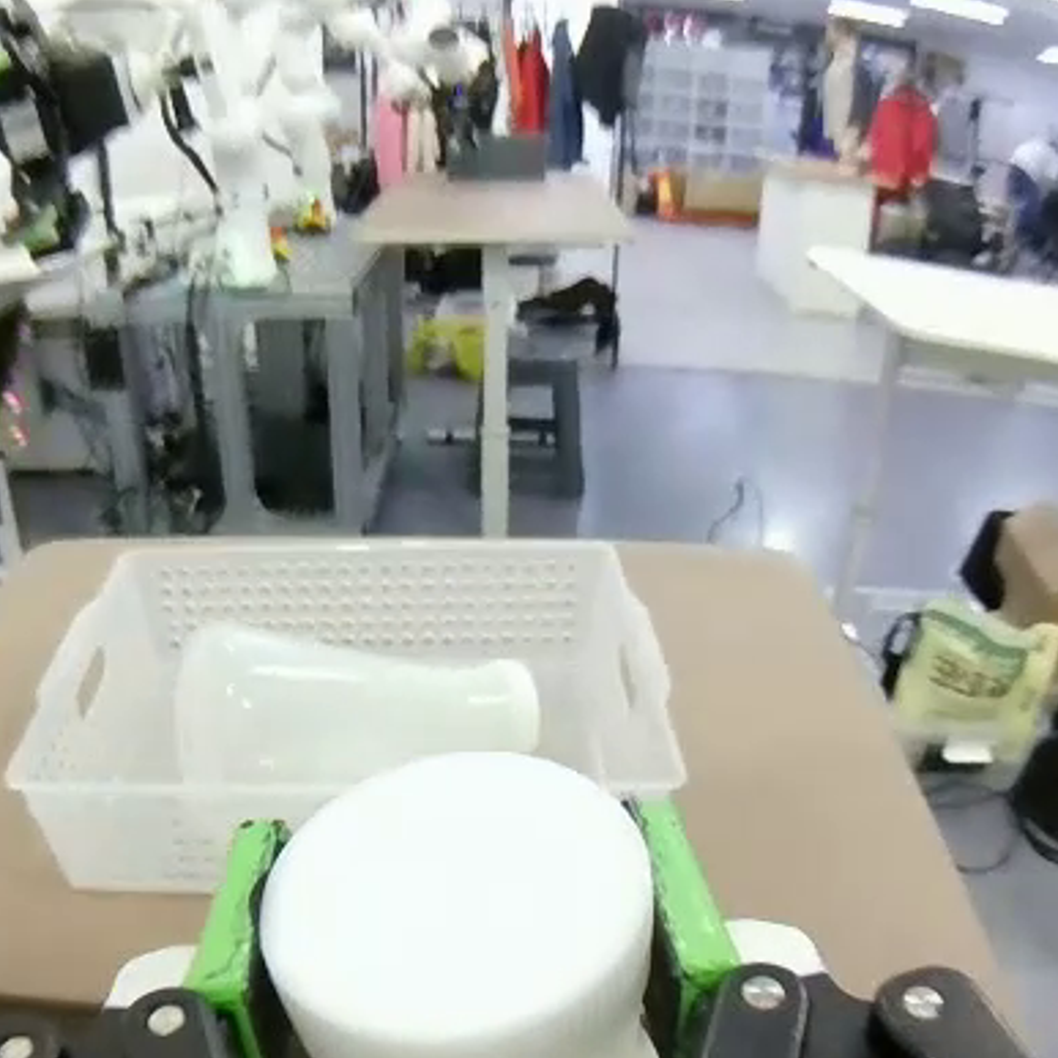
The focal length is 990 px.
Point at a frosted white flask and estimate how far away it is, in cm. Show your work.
Location: (460, 906)
Opposite edges: (293, 1018), (643, 976)
Apparent size = √((643 - 293)² + (1018 - 976)²) = 353 px
True size ≈ 4.4 cm
Distance = focal length · true size / apparent size = 990 · 4.4 / 353 = 12.3 cm
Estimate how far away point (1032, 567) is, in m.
1.817
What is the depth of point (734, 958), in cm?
10.9
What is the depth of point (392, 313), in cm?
273.9
